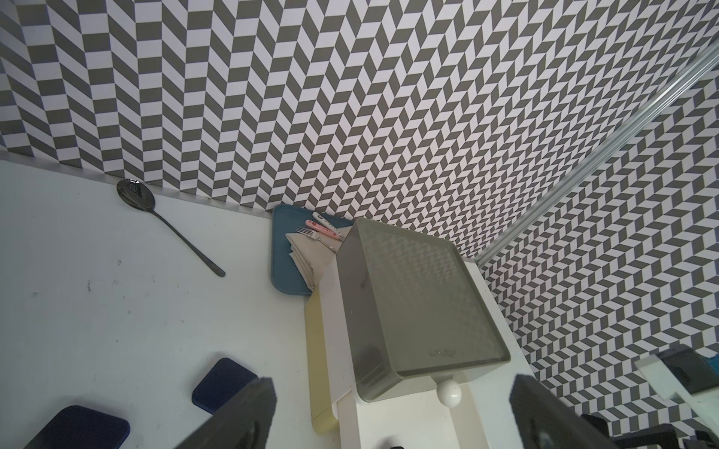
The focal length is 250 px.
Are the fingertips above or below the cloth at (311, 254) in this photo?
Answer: below
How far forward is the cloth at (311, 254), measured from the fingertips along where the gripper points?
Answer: about 36.5 centimeters
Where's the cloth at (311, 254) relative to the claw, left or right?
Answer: left
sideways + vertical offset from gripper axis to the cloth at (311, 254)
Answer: 13.4 centimeters to the left, 16.0 centimeters down
